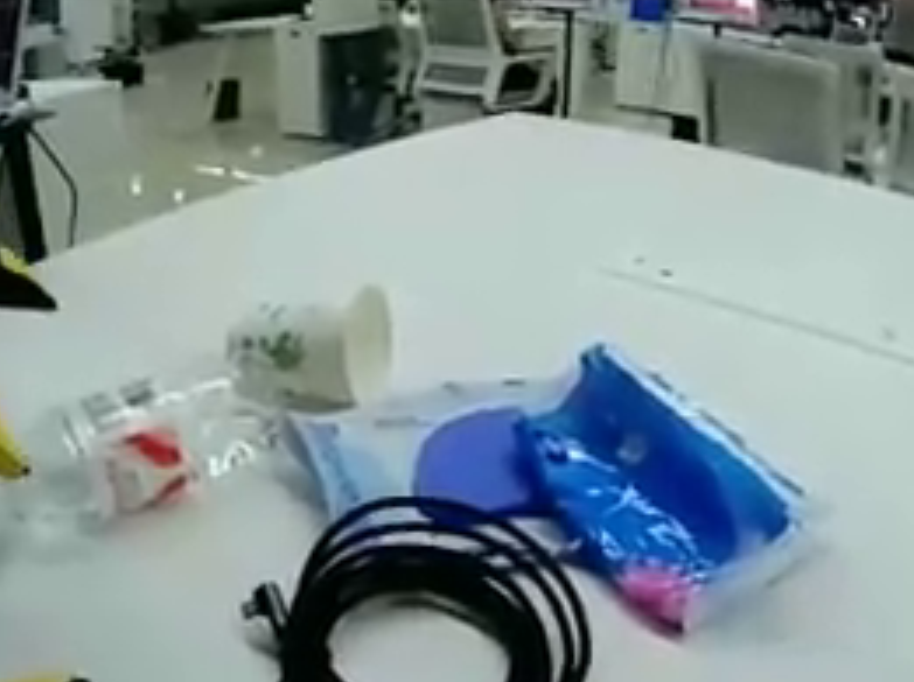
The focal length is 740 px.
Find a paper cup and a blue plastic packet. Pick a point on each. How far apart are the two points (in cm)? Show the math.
Paper cup: pixel (299, 351), depth ≈ 40.1 cm
Blue plastic packet: pixel (681, 515), depth ≈ 32.2 cm
Gap across the image ≈ 20.7 cm
Depth gap = 40.1 - 32.2 = 7.9 cm
Total distance = sqrt(gap across the image^2 + depth gap^2) = sqrt(20.7^2 + 7.9^2) = 22.2 cm
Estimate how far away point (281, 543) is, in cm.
33.0
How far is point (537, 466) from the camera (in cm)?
35.5
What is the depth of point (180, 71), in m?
4.912
